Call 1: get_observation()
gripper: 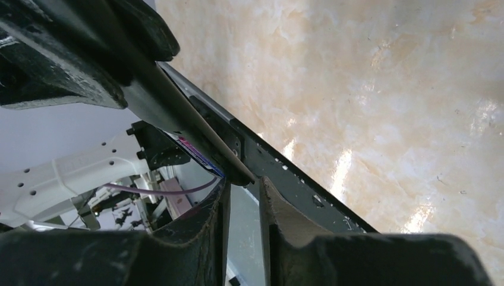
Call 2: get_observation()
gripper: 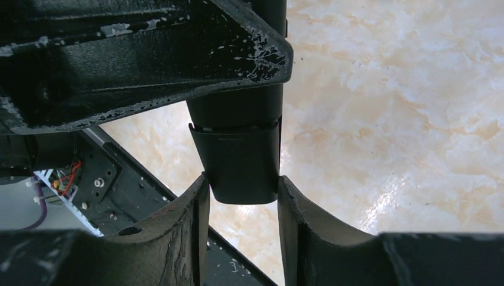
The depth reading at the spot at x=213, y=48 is 0.074 meters.
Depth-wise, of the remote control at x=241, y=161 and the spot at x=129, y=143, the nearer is the remote control at x=241, y=161.
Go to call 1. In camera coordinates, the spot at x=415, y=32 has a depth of 0.180 meters.
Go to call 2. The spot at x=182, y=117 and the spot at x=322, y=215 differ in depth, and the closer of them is the spot at x=322, y=215.
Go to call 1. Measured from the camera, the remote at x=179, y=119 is 0.092 meters away.
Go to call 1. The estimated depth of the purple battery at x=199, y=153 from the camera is 0.113 meters.
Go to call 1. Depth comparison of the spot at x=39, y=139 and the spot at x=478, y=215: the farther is the spot at x=39, y=139.
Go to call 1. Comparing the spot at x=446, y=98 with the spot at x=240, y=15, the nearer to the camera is the spot at x=446, y=98.
